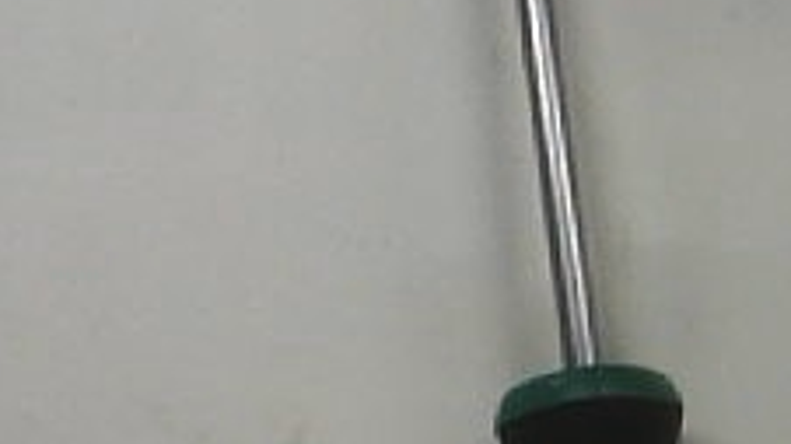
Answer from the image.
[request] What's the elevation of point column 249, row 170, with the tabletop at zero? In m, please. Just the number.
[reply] 0.000
